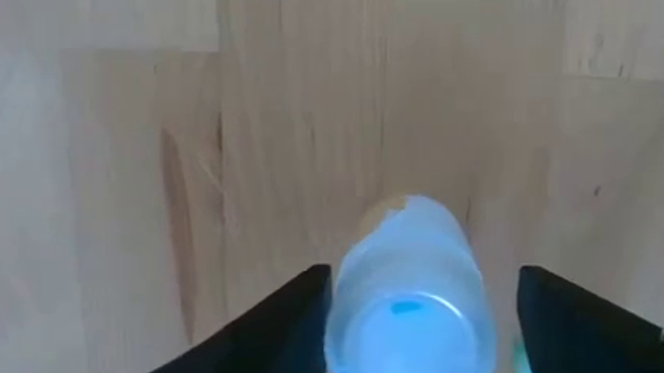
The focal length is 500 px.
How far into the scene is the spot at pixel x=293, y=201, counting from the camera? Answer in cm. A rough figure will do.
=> 15
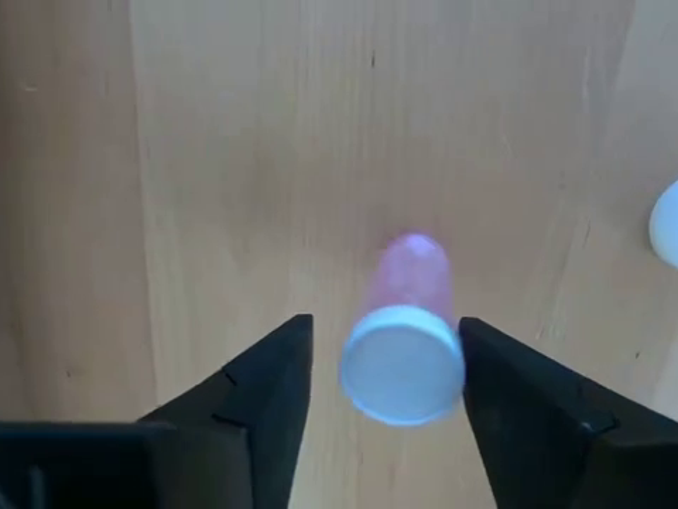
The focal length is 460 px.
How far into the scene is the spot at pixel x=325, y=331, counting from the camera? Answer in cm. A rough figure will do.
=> 16
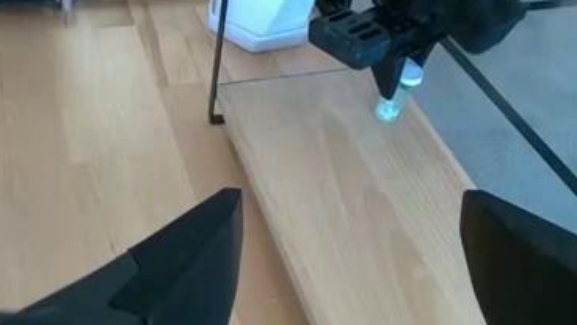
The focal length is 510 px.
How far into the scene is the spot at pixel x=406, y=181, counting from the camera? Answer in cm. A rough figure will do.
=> 45
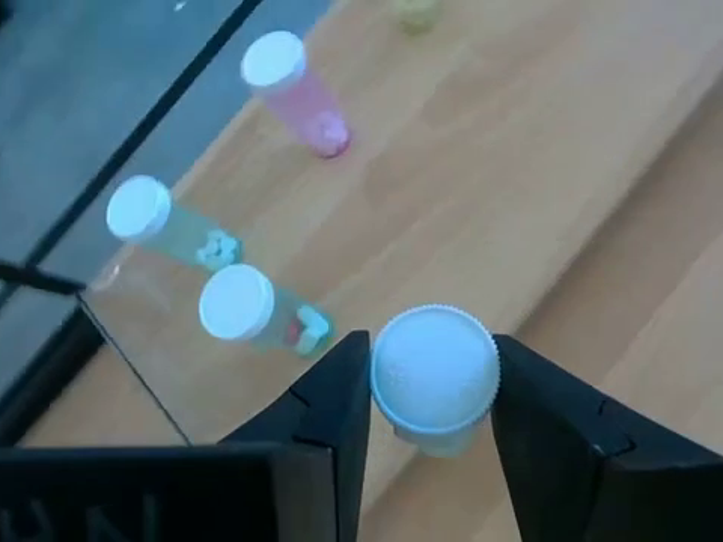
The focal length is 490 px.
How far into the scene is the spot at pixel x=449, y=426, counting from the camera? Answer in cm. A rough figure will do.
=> 9
